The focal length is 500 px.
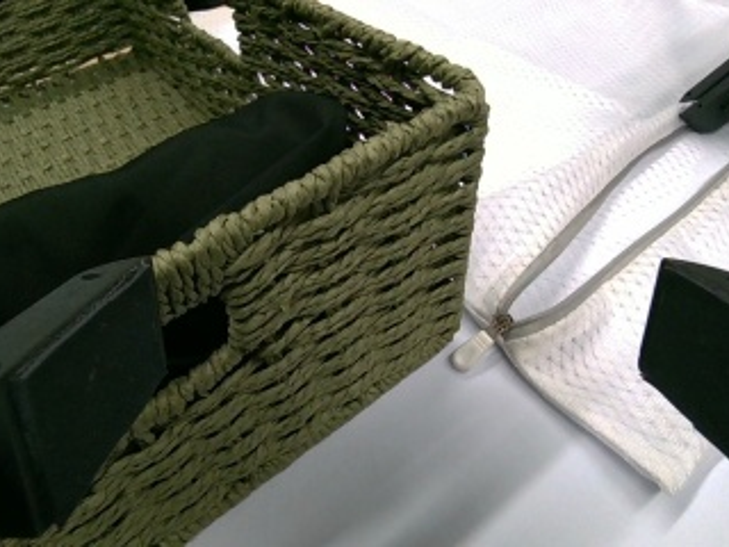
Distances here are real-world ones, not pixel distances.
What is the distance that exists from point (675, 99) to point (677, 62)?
51mm

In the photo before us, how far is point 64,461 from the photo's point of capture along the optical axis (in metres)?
0.07

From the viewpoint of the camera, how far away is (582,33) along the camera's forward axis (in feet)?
1.29

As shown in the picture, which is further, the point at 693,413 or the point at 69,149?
the point at 69,149

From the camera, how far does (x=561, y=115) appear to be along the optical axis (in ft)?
1.06

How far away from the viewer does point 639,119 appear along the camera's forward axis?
31.5 cm

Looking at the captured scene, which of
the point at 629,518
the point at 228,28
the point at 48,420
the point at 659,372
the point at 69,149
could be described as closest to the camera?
the point at 48,420

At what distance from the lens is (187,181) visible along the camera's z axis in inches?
5.95

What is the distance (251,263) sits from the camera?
111mm

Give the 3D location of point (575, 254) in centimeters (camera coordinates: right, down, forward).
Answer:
(10.5, -1.0, 24.6)

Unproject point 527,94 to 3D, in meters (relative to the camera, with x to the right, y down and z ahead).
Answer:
(0.113, -0.124, 0.341)

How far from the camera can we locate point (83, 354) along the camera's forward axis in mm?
68

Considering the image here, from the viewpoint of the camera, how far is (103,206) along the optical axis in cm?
14.3

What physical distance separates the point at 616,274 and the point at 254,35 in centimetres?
19.8

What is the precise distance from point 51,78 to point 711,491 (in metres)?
0.47

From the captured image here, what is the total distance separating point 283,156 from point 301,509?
124mm

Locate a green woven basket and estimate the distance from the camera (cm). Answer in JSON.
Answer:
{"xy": [340, 260], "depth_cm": 13.7}

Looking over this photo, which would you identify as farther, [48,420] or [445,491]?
[445,491]
